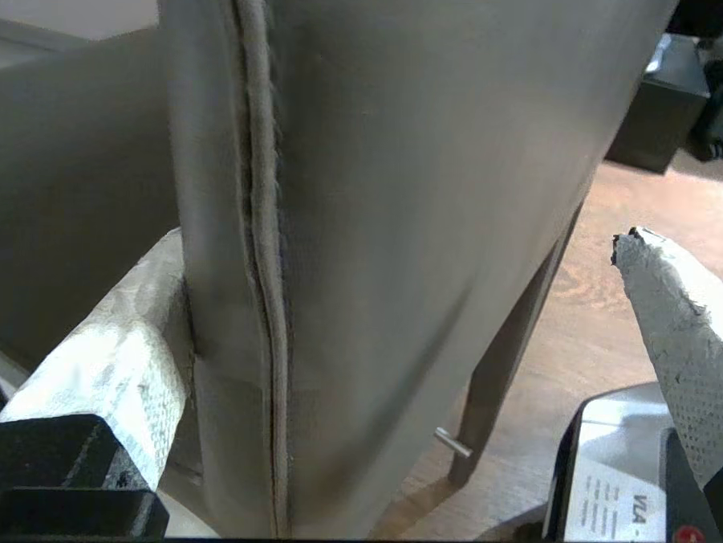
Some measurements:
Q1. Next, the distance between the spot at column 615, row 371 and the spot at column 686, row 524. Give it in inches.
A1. 18.9 inches

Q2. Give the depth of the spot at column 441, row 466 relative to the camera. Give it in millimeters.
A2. 787 millimeters

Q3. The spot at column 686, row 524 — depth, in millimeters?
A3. 496 millimeters

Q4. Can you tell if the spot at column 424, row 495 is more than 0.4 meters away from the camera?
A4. yes

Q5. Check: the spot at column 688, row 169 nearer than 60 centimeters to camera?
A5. no

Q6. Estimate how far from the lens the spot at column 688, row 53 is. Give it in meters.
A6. 1.376 meters

